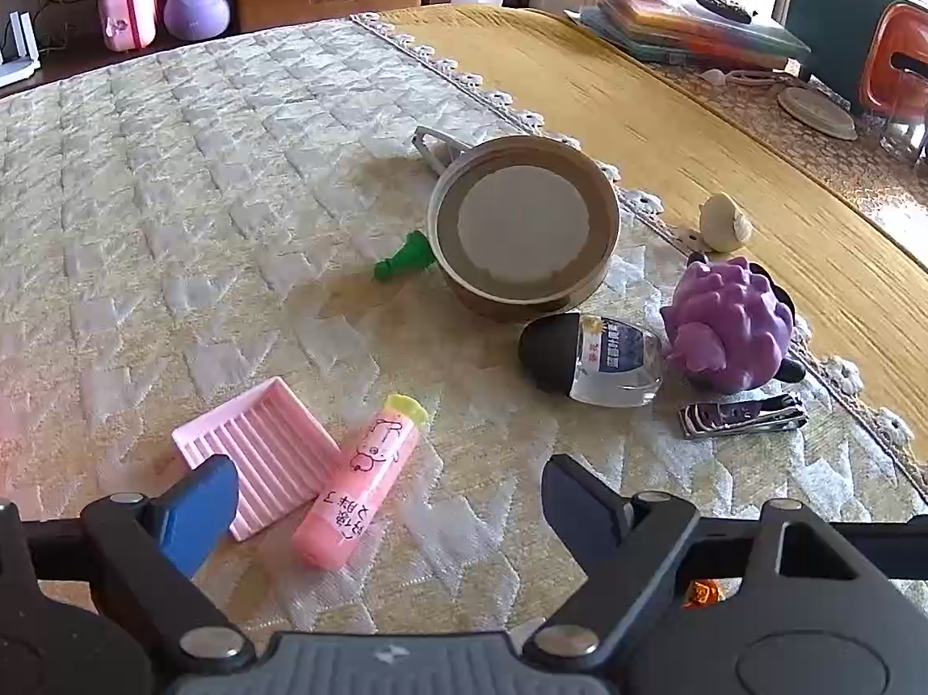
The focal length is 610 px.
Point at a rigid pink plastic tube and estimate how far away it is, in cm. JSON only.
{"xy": [357, 483], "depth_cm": 17.1}
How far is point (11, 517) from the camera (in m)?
0.085
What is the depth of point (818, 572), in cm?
6.7
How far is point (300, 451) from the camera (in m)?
0.189
